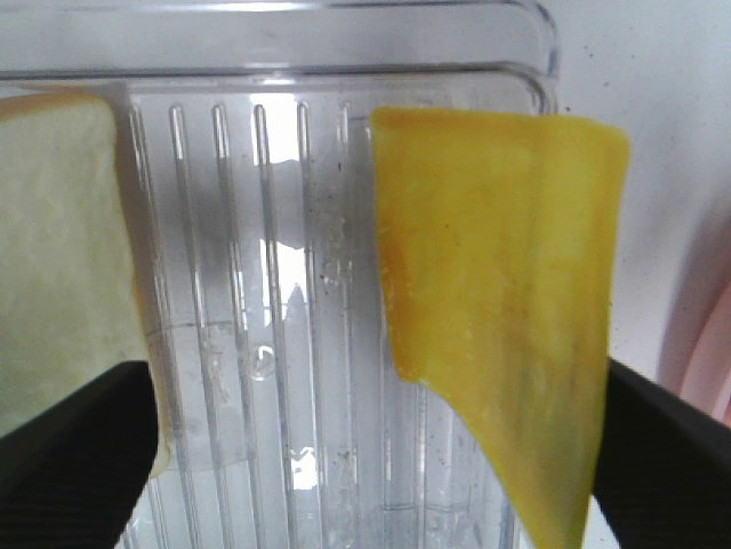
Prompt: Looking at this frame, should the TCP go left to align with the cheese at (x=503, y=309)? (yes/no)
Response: no

